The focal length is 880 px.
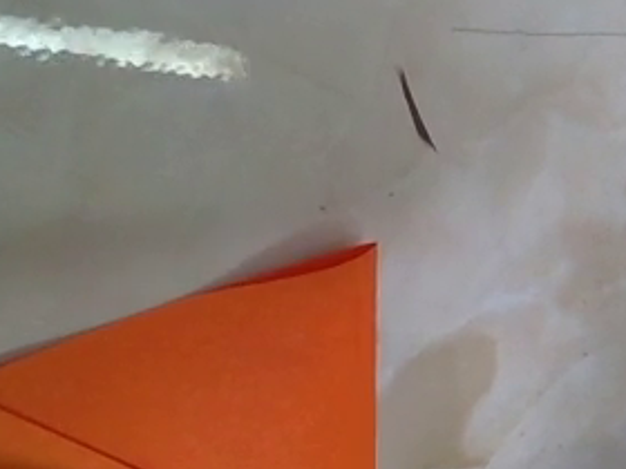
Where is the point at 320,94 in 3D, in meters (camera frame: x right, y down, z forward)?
(0.001, -0.016, 0.099)

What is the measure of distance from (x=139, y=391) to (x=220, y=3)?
0.134 feet

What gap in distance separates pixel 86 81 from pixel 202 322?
3.0 centimetres

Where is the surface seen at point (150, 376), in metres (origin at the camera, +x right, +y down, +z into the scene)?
(-0.017, 0.015, 0.095)

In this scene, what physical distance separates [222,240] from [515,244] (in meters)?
0.056

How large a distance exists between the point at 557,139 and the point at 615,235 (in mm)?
31

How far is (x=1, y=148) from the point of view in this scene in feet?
0.254

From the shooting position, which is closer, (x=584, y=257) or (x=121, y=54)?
(x=121, y=54)

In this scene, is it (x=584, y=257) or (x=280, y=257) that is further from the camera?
(x=584, y=257)

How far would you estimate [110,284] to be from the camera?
0.290ft

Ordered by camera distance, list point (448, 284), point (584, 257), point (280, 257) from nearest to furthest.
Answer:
1. point (280, 257)
2. point (448, 284)
3. point (584, 257)

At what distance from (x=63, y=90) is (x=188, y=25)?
14 mm

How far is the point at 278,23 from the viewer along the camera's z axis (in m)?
0.092

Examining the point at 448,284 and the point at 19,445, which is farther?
the point at 448,284

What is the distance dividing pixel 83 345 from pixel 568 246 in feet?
0.283

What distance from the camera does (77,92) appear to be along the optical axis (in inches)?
3.16

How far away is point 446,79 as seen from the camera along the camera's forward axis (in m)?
0.112

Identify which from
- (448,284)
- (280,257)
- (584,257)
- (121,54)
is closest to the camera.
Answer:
(121,54)

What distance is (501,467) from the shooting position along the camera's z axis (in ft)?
0.496

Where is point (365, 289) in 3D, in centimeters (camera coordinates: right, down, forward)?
(0.7, 0.7, 11.3)

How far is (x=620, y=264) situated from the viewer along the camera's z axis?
159 mm

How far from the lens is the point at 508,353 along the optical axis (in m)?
0.141

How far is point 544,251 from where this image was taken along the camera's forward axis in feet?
0.459
